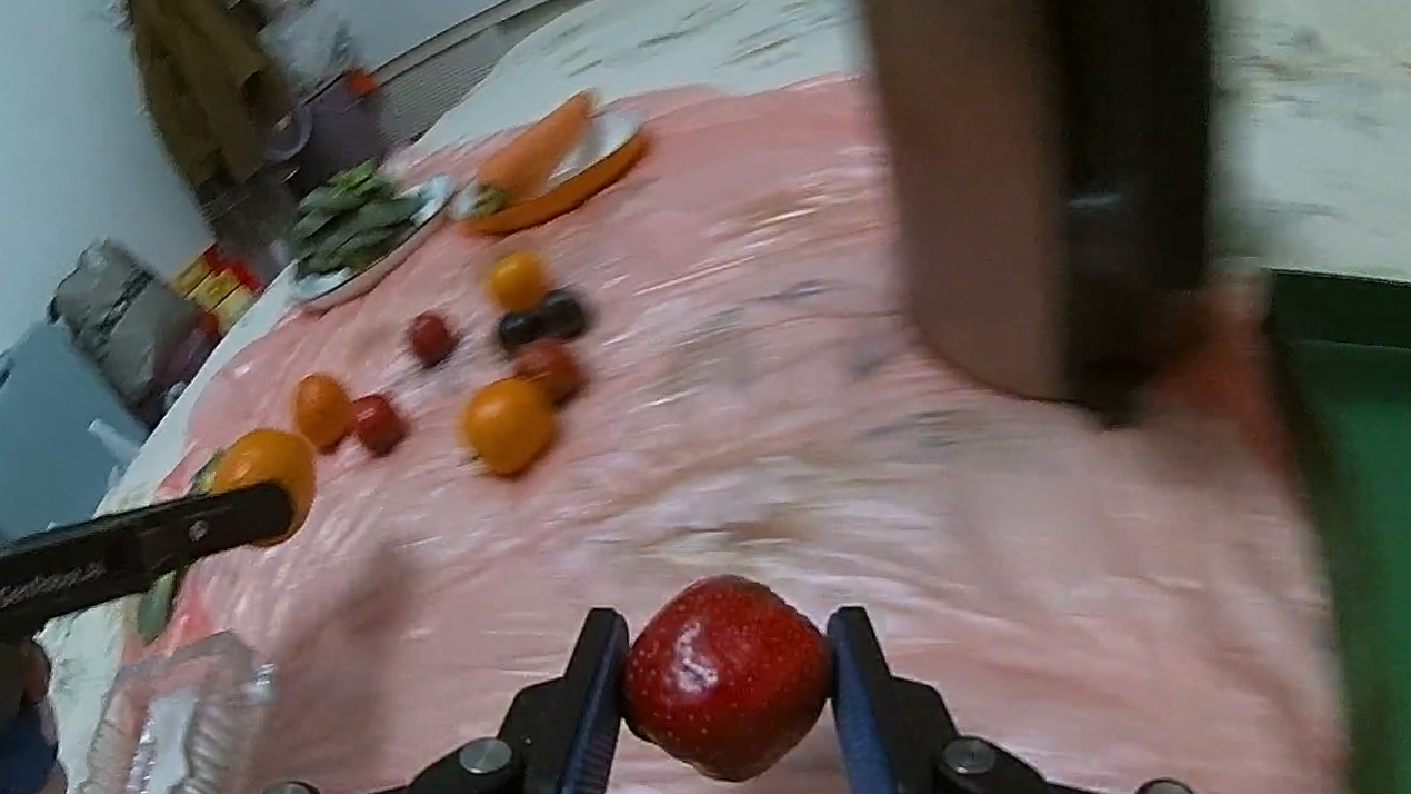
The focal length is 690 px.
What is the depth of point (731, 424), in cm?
25.1
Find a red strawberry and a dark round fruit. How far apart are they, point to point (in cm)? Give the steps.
Red strawberry: at (729, 673), depth ~ 10.1 cm
Dark round fruit: at (562, 311), depth ~ 33.0 cm
Offset in the image plane ~ 13.1 cm
Depth offset = 33.0 - 10.1 = 22.9 cm
Total distance = sqrt(offset in the image plane**2 + depth offset**2) = sqrt(13.1**2 + 22.9**2) = 26.4 cm
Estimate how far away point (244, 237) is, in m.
1.58
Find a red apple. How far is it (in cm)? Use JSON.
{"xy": [377, 422], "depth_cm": 32.0}
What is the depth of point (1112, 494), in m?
0.18
